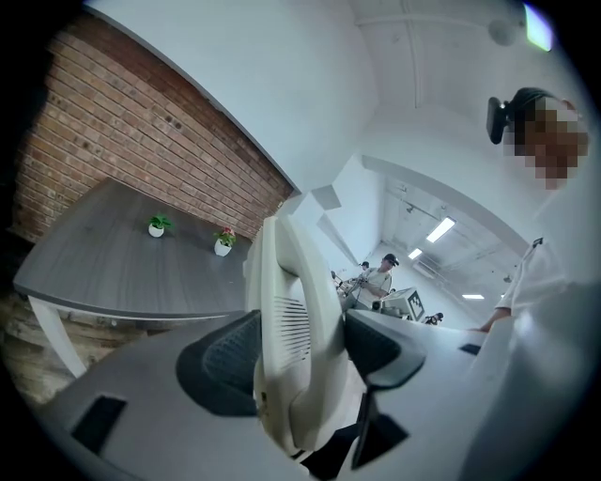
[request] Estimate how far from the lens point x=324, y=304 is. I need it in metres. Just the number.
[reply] 0.094
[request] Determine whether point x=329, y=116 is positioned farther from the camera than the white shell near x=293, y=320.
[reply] Yes
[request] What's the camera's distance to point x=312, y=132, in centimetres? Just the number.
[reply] 98.1
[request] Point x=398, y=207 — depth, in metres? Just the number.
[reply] 2.905
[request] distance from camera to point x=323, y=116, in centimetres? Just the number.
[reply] 95.0
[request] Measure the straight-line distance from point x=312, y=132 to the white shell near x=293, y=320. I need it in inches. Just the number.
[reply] 50.6
